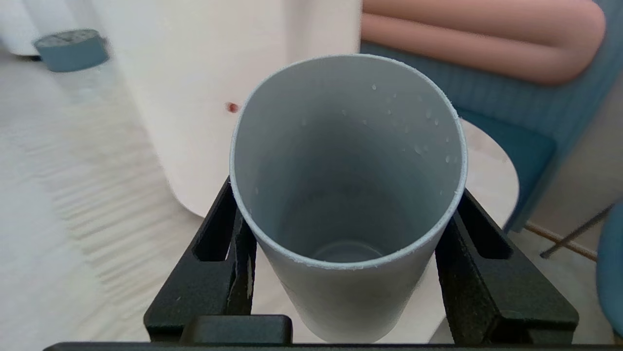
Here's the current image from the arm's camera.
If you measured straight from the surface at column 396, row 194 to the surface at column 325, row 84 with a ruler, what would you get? around 0.055 metres
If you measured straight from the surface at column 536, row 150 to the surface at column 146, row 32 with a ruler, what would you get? around 1.073 metres
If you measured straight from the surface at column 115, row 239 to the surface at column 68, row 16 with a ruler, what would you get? around 0.648 metres
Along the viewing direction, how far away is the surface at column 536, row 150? around 0.942 metres
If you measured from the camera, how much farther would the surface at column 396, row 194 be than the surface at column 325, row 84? around 0.022 metres
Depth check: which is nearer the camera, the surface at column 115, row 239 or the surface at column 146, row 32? the surface at column 146, row 32
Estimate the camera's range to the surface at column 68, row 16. around 0.689 metres
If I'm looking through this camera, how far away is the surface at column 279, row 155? around 0.118 metres
